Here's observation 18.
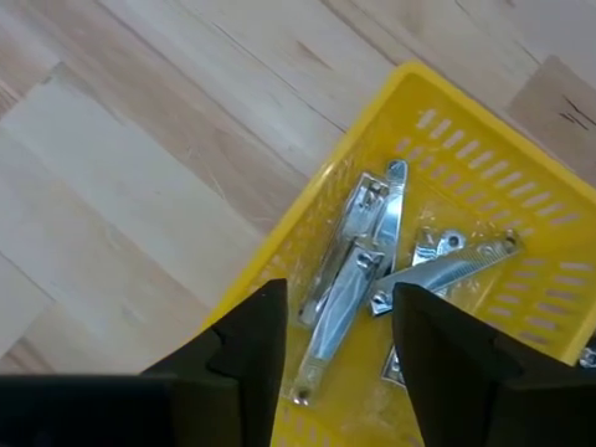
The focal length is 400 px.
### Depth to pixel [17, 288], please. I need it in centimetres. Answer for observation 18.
around 18.8 cm

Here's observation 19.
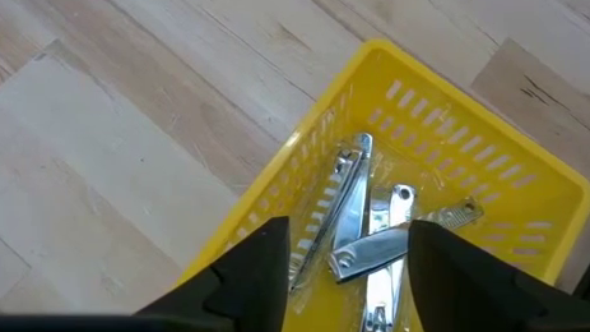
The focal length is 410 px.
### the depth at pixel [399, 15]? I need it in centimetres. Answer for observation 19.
around 24.0 cm

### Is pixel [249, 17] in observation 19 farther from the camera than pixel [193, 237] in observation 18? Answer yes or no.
yes

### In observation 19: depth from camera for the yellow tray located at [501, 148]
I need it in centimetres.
around 17.0 cm

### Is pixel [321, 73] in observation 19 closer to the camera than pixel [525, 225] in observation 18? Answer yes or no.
no

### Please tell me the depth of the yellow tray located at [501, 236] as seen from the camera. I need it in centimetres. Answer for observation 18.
around 18.9 cm

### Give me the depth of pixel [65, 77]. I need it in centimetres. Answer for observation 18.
around 20.1 cm

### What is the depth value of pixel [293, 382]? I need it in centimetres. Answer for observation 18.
around 18.7 cm

